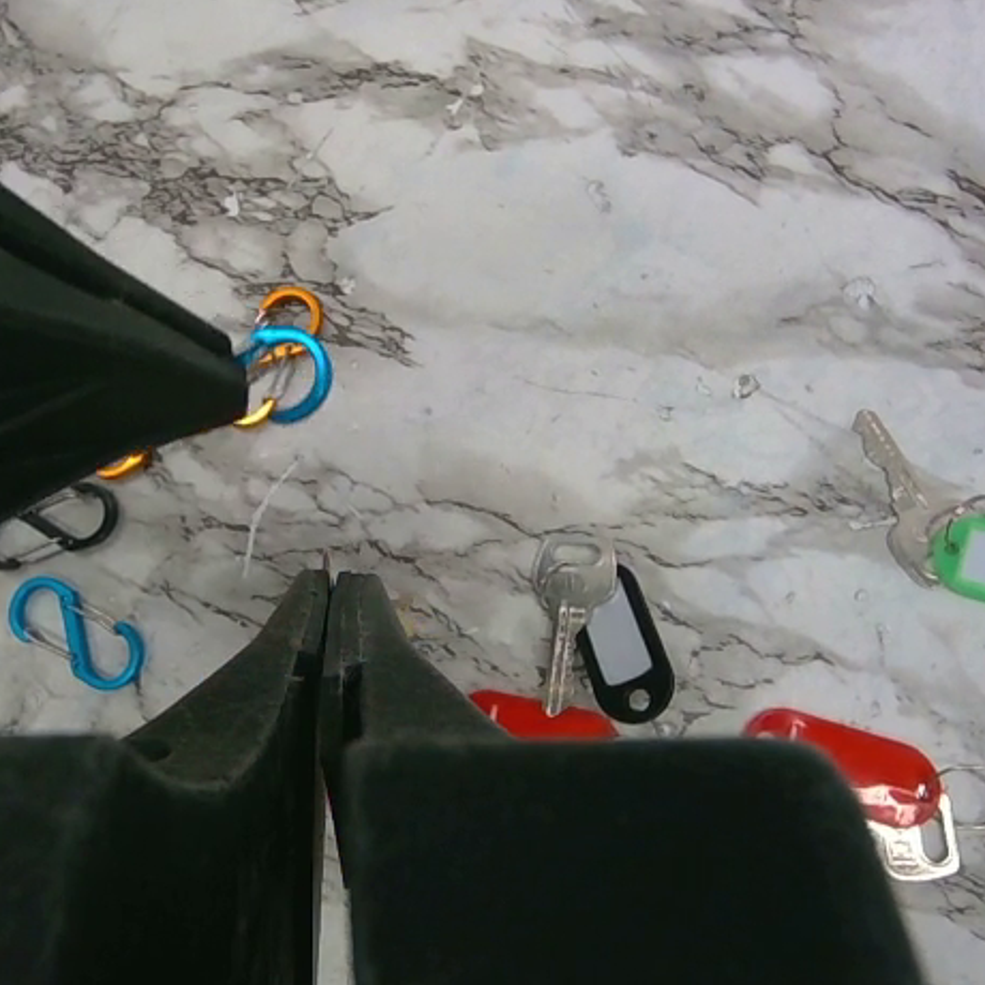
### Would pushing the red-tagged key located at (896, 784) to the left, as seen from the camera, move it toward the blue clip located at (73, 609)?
Yes

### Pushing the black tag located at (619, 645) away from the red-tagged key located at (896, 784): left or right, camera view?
Left

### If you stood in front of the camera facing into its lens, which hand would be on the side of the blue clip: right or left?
Right

